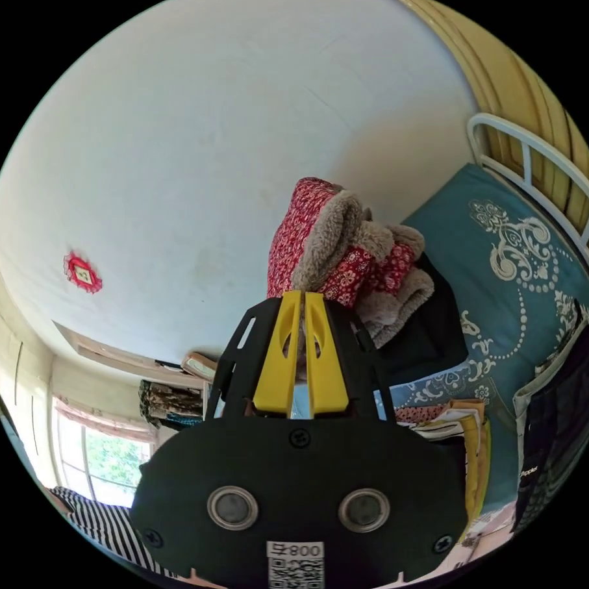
the spot at pixel (166, 321) / the spot at pixel (222, 222) distance (cm) = 66
the spot at pixel (166, 321) depth (from camera) (cm) = 80
distance between the spot at pixel (215, 223) and the spot at pixel (218, 311) (cm) = 43
camera distance the spot at pixel (218, 311) minus the spot at pixel (399, 153) (cm) = 43
